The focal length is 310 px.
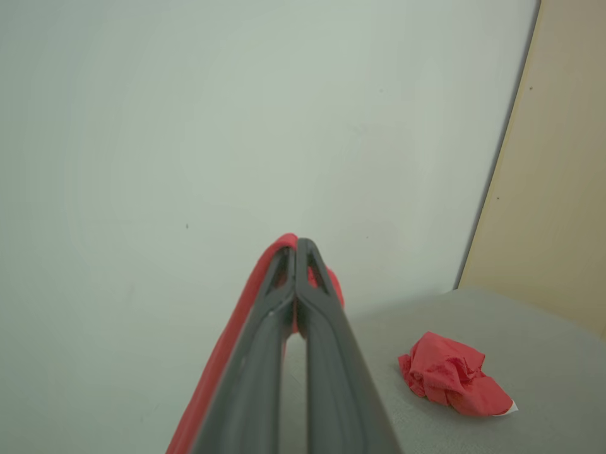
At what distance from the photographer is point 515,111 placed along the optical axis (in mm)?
1225

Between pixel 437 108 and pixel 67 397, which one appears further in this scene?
pixel 437 108

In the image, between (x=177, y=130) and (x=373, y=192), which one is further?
(x=373, y=192)

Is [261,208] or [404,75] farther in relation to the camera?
[404,75]

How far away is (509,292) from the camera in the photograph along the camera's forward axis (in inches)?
50.57

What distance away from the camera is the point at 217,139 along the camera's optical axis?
1.700 feet

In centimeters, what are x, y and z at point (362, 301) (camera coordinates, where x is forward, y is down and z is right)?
(97.2, 23.2, 18.4)

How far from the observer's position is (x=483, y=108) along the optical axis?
1131 millimetres

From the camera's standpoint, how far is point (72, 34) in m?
0.345

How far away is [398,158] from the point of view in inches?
34.51

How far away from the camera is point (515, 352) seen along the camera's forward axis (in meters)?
0.766

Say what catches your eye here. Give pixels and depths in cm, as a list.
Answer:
- beige panel (599, 158): 107.4 cm

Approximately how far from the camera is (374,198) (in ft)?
2.835

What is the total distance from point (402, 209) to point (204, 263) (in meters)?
0.644

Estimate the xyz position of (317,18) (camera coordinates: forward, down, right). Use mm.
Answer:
(581, -406, 28)

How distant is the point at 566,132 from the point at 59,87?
149.9 cm

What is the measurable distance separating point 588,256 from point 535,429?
2.912 ft

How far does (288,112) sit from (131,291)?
43.2 cm
